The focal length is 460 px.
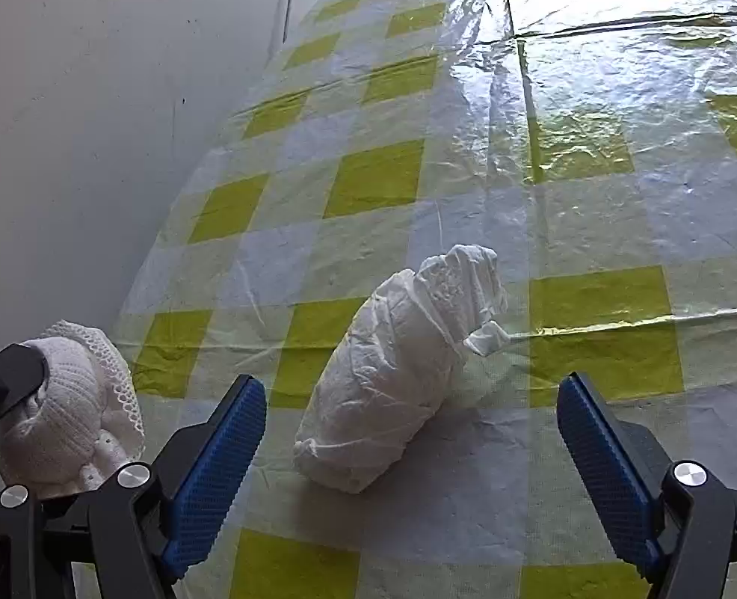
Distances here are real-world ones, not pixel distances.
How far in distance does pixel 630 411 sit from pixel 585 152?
133 mm

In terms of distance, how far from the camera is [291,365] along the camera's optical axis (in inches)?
8.27

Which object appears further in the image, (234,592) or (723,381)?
(234,592)

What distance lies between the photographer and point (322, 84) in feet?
1.18

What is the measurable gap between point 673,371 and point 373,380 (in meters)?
0.10

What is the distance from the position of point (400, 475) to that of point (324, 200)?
0.550 feet

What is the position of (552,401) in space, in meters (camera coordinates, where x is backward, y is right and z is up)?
(-0.151, 0.064, -0.037)

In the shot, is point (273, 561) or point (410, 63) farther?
point (410, 63)

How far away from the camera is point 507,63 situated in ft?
0.89

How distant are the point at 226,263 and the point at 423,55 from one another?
0.22m

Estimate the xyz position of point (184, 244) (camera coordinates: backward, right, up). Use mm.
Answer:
(-310, -132, 37)

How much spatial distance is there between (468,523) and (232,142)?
1.120ft

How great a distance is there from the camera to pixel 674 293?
0.15 m

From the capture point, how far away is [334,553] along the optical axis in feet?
0.50

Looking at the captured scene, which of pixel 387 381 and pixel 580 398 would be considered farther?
pixel 387 381

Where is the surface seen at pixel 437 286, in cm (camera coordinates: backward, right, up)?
(-15.6, 2.4, 0.4)

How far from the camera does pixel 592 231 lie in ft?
0.59

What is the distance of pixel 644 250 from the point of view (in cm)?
16.3

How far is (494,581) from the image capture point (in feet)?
0.41

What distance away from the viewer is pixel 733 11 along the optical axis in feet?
0.69

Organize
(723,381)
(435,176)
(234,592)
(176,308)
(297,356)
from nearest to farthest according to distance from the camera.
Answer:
(723,381)
(234,592)
(297,356)
(435,176)
(176,308)

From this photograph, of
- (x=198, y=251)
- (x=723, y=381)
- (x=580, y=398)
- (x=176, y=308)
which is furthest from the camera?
(x=198, y=251)

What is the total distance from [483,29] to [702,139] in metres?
0.21
